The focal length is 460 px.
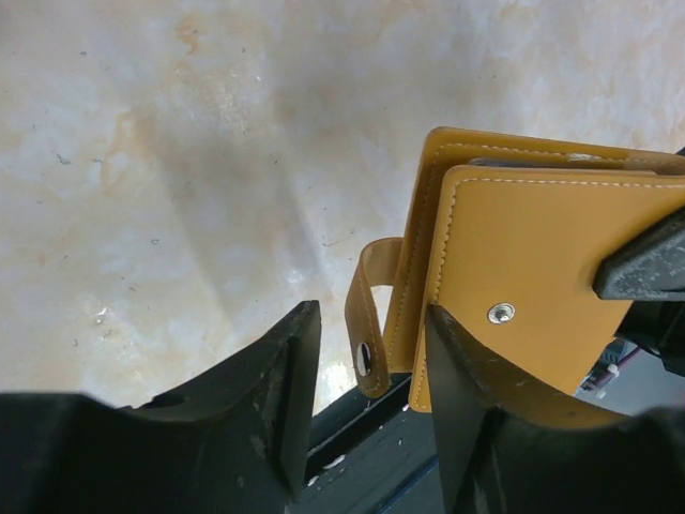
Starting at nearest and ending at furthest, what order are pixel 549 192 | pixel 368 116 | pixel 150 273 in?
pixel 549 192
pixel 150 273
pixel 368 116

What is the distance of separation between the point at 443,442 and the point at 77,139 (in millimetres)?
173

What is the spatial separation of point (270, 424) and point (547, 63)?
327 millimetres

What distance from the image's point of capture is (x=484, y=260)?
133 millimetres

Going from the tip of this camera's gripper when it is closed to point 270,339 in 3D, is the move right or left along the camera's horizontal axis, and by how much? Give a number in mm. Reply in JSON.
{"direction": "left", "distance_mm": 26}

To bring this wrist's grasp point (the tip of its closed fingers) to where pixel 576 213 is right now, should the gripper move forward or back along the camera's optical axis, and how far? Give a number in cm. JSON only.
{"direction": "back", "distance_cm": 2.3}

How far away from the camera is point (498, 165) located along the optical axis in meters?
0.122

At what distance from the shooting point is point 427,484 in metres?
0.339

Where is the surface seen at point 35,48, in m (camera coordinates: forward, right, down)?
(0.171, -0.110, -0.075)

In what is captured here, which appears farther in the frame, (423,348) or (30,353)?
(30,353)

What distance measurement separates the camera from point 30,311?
18.9 centimetres

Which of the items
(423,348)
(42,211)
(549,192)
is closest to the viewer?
(549,192)

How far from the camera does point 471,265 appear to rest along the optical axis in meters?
0.134

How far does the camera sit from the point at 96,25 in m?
0.179

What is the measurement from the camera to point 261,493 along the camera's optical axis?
0.074m

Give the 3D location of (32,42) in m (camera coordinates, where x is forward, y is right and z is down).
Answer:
(0.170, -0.111, -0.077)

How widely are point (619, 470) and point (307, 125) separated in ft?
0.711

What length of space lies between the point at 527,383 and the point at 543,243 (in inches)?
2.35

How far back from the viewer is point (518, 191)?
12.1cm

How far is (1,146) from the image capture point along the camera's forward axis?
0.172 m

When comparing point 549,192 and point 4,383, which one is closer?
point 549,192

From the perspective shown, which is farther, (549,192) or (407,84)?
(407,84)

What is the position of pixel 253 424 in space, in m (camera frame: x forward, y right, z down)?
(0.068, -0.013, 0.024)

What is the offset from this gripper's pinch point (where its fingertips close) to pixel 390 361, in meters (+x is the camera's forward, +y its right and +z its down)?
(0.007, 0.007, 0.016)

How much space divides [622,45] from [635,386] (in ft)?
1.201

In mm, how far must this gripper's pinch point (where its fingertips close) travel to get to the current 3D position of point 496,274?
42

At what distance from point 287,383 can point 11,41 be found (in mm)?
164
